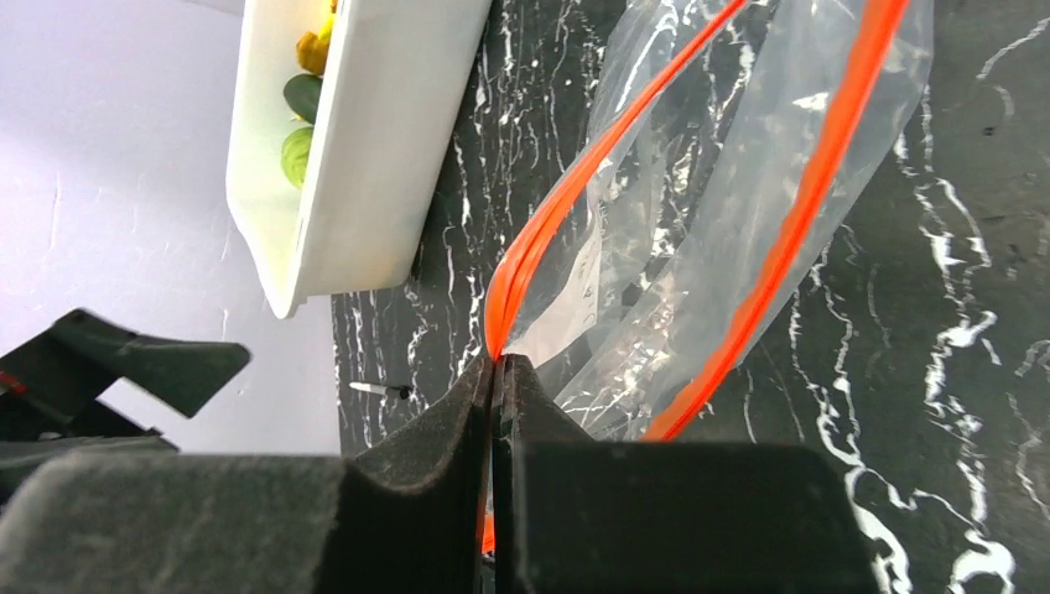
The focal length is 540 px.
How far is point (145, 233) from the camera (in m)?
0.719
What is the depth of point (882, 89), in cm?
25.1
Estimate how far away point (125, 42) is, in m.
0.716
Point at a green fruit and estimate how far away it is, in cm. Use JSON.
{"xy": [303, 86], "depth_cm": 64.6}
